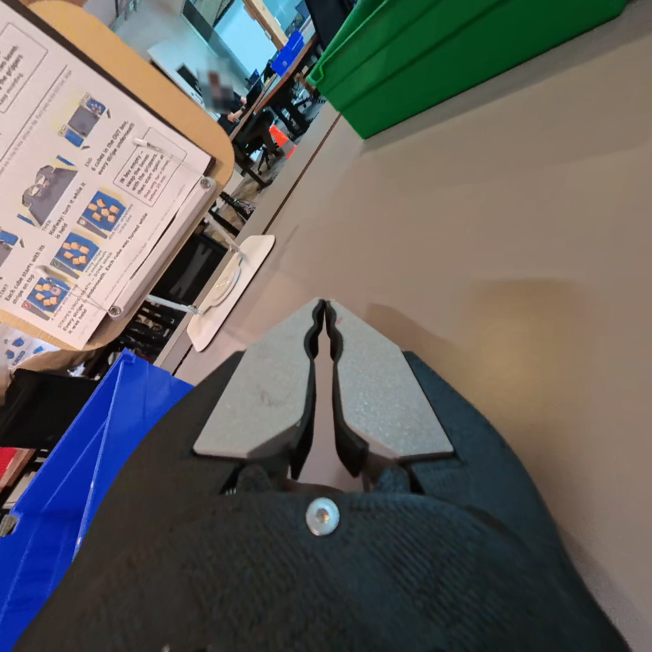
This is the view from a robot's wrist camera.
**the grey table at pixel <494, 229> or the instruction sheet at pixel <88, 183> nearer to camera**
The grey table.

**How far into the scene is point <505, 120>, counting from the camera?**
Roughly 21cm.

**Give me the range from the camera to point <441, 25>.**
Roughly 23cm.

